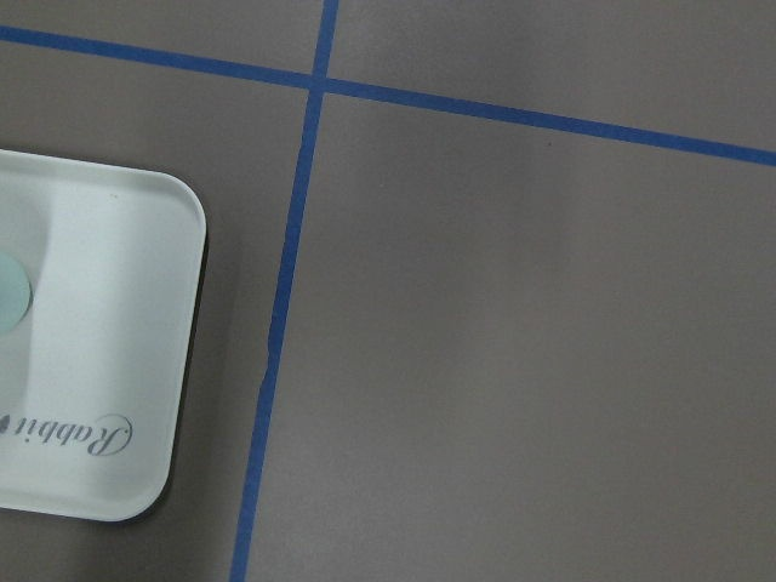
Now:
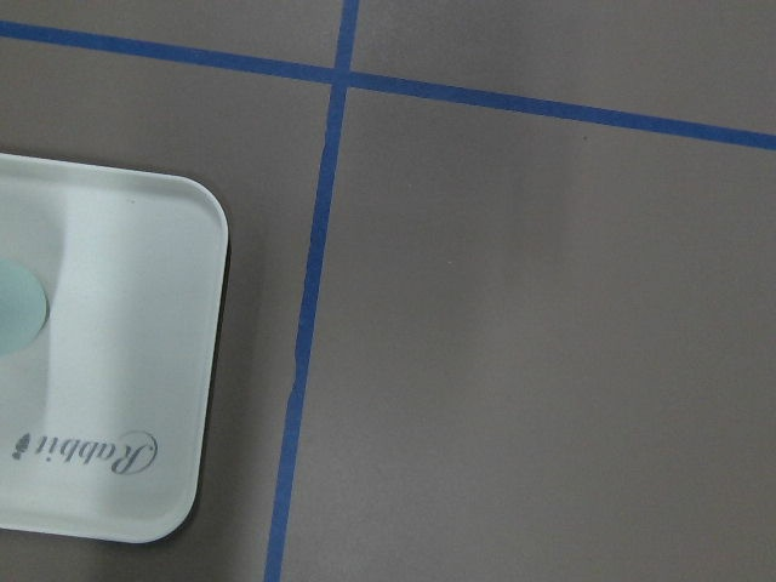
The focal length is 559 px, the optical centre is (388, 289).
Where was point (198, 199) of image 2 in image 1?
[178, 194]
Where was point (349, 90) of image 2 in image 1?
[326, 95]
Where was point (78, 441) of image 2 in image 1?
[56, 424]
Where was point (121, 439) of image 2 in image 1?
[98, 422]
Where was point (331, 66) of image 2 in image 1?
[309, 72]
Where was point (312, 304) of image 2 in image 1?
[285, 297]
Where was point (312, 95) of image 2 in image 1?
[289, 99]
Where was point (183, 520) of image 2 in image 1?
[155, 500]
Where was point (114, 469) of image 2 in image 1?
[90, 451]
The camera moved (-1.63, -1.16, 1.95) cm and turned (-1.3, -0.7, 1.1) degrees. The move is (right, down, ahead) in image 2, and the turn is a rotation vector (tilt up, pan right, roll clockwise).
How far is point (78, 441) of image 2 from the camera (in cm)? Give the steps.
Same point in image 1: (56, 424)
Lens distortion: small
Corrected for the turn = (56, 424) rotated by (1.3, 0.7, -1.1) degrees = (69, 416)
Shift in y = 416 − 441 = -25 px
Pixels from centre = 416 − 289 = 127 px
Depth = (focal length × move down − pixels from centre × move ahead) / shift = (559 × (-1.16) − 127 × 1.95) / (-25) = (-648.44 − 247.65) / (-25) = -896.09 / (-25) = 35.8 cm
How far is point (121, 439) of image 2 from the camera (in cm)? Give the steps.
Same point in image 1: (98, 422)
Lens distortion: small
Corrected for the turn = (98, 422) rotated by (1.3, 0.7, -1.1) degrees = (111, 413)
Shift in y = 413 − 439 = -26 px
Pixels from centre = 413 − 289 = 124 px
Depth = (focal length × move down − pixels from centre × move ahead) / shift = (559 × (-1.16) − 124 × 1.95) / (-26) = (-648.44 − 241.8) / (-26) = -890.24 / (-26) = 34.2 cm
